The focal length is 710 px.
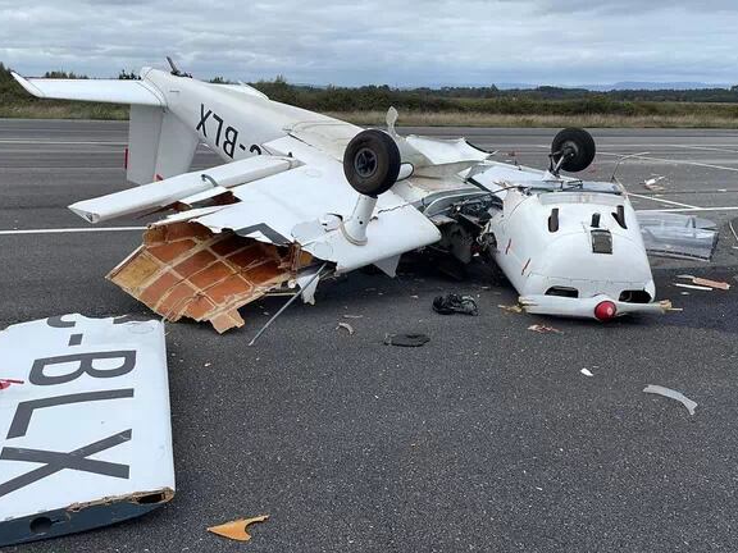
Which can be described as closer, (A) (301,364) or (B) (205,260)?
(A) (301,364)

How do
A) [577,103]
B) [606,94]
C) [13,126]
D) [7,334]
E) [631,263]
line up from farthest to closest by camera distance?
1. [606,94]
2. [577,103]
3. [13,126]
4. [631,263]
5. [7,334]

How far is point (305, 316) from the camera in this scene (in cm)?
607

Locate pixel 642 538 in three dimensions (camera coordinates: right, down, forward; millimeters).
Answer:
(1263, 1210, 3283)

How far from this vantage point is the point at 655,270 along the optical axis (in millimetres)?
7859

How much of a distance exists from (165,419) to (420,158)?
479 centimetres

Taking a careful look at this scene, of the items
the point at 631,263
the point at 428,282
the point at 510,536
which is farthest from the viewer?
the point at 428,282

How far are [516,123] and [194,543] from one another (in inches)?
1212

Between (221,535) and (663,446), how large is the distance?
2.54 meters

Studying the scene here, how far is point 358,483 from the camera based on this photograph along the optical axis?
367 cm

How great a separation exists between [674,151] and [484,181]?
1638 centimetres

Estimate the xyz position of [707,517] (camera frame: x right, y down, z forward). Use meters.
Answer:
(1.64, 1.17, 3.45)

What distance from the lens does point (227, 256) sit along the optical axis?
256 inches

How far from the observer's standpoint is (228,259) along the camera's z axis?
21.2 feet

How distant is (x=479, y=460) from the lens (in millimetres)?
3907

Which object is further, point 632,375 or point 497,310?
point 497,310

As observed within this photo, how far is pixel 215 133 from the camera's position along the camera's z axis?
9.49 metres

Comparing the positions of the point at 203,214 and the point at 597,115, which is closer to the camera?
the point at 203,214

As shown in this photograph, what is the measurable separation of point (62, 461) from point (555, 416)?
111 inches

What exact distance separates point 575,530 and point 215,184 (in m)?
4.80

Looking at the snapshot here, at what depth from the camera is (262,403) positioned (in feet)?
14.7

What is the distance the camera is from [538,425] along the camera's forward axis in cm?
432

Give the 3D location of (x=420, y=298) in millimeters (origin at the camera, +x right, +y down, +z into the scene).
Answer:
(486, 210, 6690)
